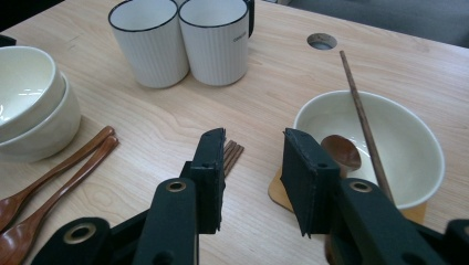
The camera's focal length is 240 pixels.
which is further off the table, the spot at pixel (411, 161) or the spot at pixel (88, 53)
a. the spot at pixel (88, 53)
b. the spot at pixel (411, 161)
b
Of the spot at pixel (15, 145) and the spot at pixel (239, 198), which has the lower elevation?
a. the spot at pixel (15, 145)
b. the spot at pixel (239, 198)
b
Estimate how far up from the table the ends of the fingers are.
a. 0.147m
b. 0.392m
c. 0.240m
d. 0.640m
a
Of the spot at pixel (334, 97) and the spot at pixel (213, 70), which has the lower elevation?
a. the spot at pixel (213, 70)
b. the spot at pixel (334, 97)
a
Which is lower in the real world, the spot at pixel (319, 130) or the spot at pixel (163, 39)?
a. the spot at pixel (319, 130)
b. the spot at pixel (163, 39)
a
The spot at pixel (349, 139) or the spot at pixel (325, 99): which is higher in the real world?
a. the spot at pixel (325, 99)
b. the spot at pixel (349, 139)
a
